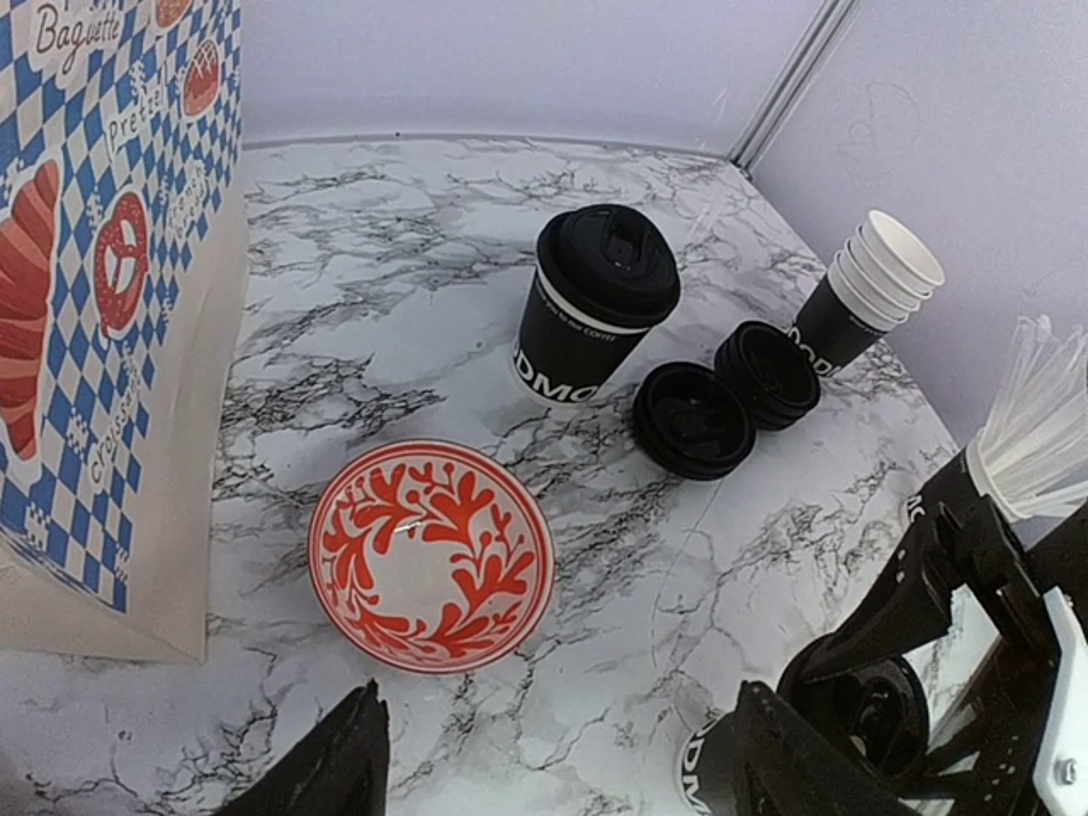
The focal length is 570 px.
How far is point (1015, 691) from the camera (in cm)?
13.4
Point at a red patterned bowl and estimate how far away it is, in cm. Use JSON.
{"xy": [432, 560], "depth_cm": 29.4}
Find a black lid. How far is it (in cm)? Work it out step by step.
Location: (602, 254)
Opposite edges: (562, 215), (665, 317)
Apparent size = sqrt((665 - 562)^2 + (317 - 215)^2) = 145 px
Actual size: about 8.3 cm
Depth = focal length * actual size / apparent size = 570 * 8.3 / 145 = 32.6 cm
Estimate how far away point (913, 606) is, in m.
0.157
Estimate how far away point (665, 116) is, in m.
0.694
